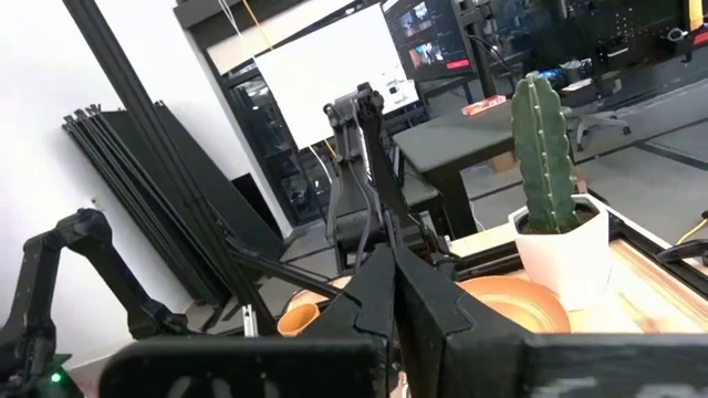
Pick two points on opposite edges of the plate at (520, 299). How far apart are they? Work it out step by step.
True size ≈ 15.6 cm
Edges: (483, 277), (570, 328)
Size in pixels = sqrt((570 - 483)^2 + (328 - 277)^2) = 101 px
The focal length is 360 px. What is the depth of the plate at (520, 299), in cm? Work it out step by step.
Distance from the camera = focal length * true size / size in pixels = 360 * 15.6 / 101 = 55.6 cm
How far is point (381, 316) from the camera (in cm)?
6.4
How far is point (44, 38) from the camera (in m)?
2.64
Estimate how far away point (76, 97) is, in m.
2.72
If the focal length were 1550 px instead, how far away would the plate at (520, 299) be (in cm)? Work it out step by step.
Distance from the camera = focal length * true size / size in pixels = 1550 * 15.6 / 101 = 239.4 cm
